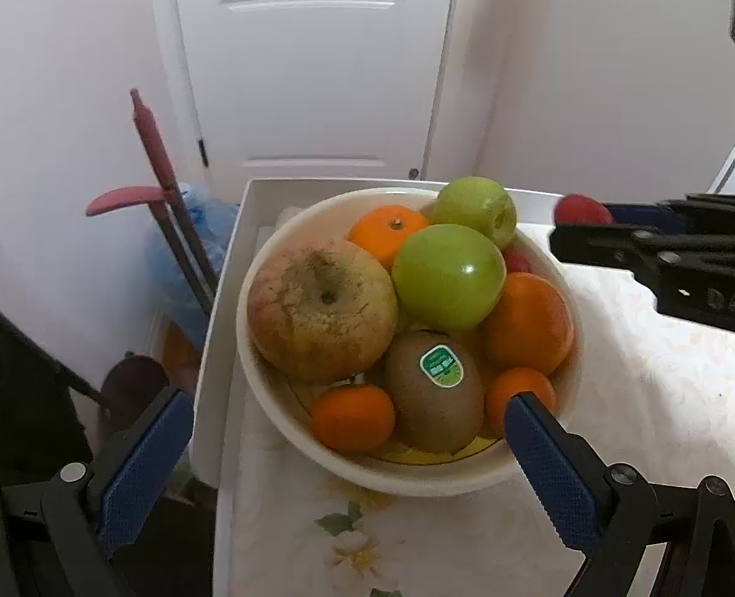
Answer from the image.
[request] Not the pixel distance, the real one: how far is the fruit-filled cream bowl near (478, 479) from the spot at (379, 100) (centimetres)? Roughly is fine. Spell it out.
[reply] One hundred nine centimetres
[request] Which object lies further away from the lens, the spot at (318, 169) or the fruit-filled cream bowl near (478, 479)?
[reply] The spot at (318, 169)
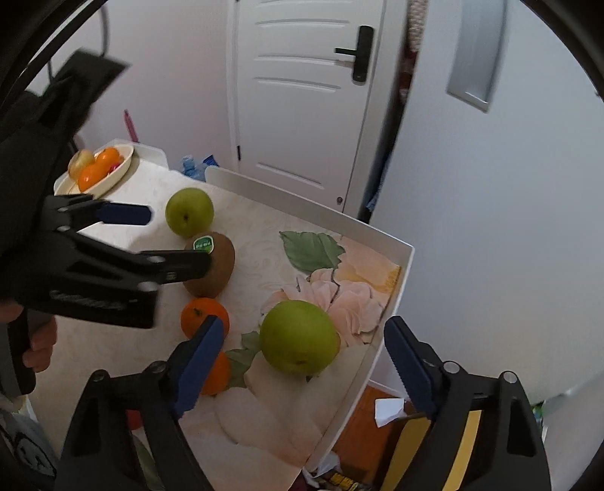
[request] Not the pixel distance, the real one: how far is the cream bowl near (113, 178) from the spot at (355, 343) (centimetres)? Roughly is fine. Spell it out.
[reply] Forty-two centimetres
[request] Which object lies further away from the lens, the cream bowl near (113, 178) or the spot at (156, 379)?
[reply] The cream bowl near (113, 178)
